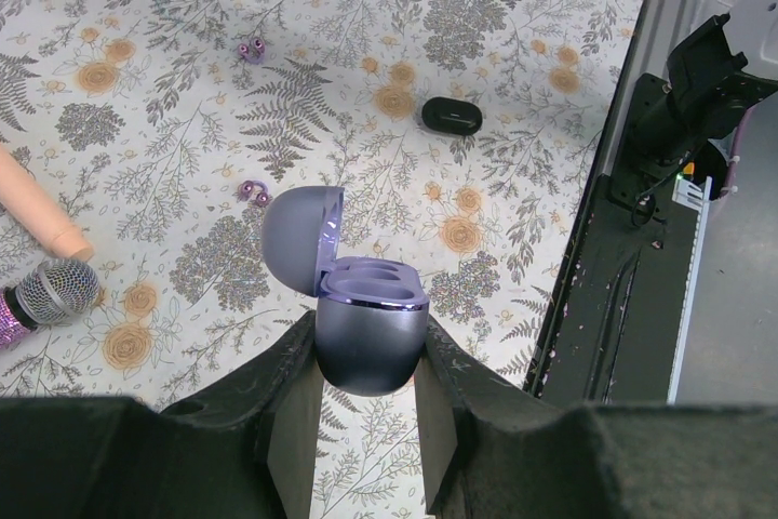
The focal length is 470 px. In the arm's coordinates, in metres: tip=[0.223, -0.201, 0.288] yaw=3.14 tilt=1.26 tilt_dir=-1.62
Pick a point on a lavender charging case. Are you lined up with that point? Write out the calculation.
Lavender charging case: pixel (367, 291)
Where the gripper would land if lowered vertically: (368, 322)
Gap right in the image ≈ -0.004 m
Gap up in the image ≈ -0.003 m
Image right, in the arm's axes = (cos(yaw), sin(yaw)) = (cos(3.14), sin(3.14)) = (-1.000, 0.002)
Image up, in the arm's axes = (-sin(yaw), cos(yaw)) = (-0.002, -1.000)
Move = gap right · image right + gap up · image up = -0.004 · (-1.000, 0.002) + (-0.003) · (-0.002, -1.000) = (0.004, 0.003) m
New position = tip + move = (0.223, -0.201) + (0.004, 0.003) = (0.227, -0.198) m
Length of the move = √(0.004² + 0.003²) = 0.005 m
Lined up (within 0.02 m)? 0.005 < 0.02, so yes
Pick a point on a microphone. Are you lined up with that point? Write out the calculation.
Microphone: pixel (53, 296)
Where the gripper would land if lowered vertically: (368, 322)
Gap right in the image ≈ -0.221 m
Gap up in the image ≈ 0.073 m
Image right, in the arm's axes = (cos(yaw), sin(yaw)) = (cos(3.14), sin(3.14)) = (-1.000, 0.002)
Image up, in the arm's axes = (-sin(yaw), cos(yaw)) = (-0.002, -1.000)
Move = gap right · image right + gap up · image up = -0.221 · (-1.000, 0.002) + 0.073 · (-0.002, -1.000) = (0.221, -0.073) m
New position = tip + move = (0.223, -0.201) + (0.221, -0.073) = (0.444, -0.274) m
Length of the move = √(0.221² + (-0.073)²) = 0.233 m
Lined up (within 0.02 m)? 0.233 ≥ 0.02, so no
